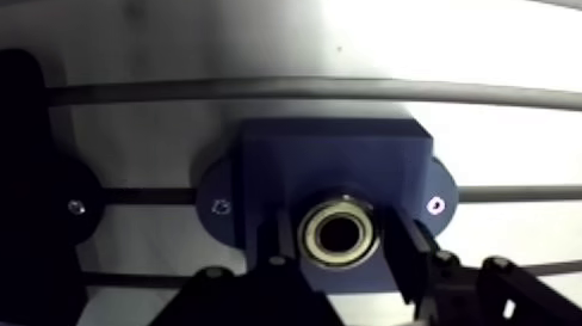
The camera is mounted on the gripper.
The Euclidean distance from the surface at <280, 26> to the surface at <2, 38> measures thirteen centimetres.
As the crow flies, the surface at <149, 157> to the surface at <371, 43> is eleven centimetres.
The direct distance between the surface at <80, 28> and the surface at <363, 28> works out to twelve centimetres.
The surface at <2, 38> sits seventeen centimetres from the camera.
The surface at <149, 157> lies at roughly twenty centimetres from the camera.
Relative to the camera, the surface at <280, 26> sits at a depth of eighteen centimetres.
